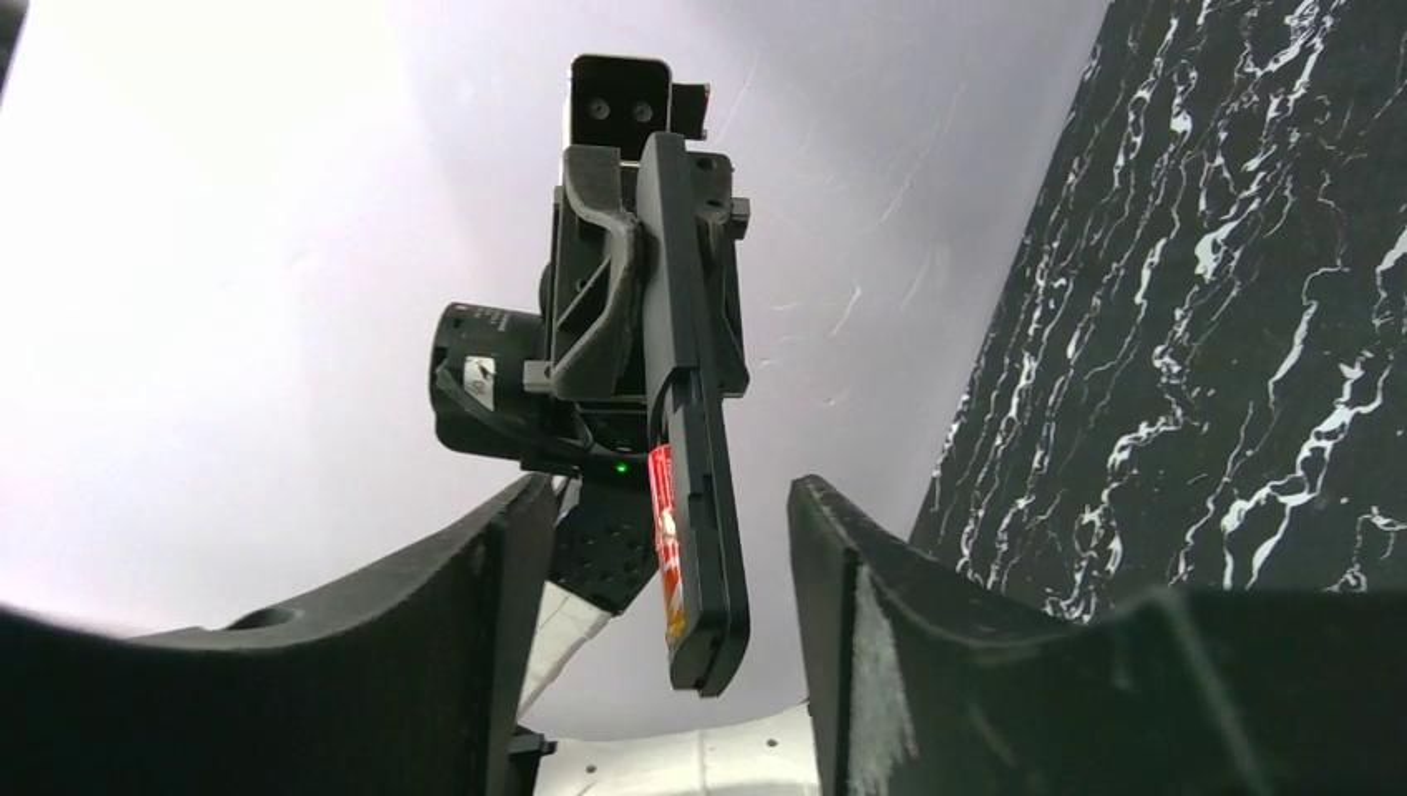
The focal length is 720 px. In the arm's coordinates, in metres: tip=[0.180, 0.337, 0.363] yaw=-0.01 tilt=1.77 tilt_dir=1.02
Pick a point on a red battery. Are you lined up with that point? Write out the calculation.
Red battery: pixel (661, 463)
Going straight down, the gripper lands at: (666, 490)
Gap right in the picture: about 0.002 m
Gap up in the picture: about 0.009 m
Picture right, in the arm's axes = (cos(yaw), sin(yaw)) = (cos(-0.01), sin(-0.01)) = (1.000, -0.010)
Picture up, in the arm's axes = (-sin(yaw), cos(yaw)) = (0.010, 1.000)
Move = gap right * picture right + gap up * picture up = 0.002 * (1.000, -0.010) + 0.009 * (0.010, 1.000) = (0.002, 0.009) m
New position = tip + move = (0.180, 0.337) + (0.002, 0.009) = (0.182, 0.346) m
Length of the move = sqrt(0.002^2 + 0.009^2) = 0.009 m
Lined up (within 0.02 m)? 0.009 < 0.02, so yes
